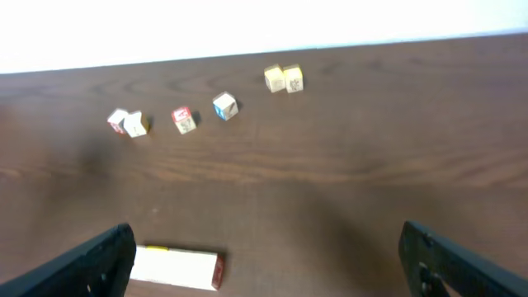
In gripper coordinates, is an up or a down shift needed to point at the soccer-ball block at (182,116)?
down
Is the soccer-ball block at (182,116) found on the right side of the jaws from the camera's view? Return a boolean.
false
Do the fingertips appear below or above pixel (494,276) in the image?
above
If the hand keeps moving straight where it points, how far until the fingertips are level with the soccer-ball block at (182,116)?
14.2 inches
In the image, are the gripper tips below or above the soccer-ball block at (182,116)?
below
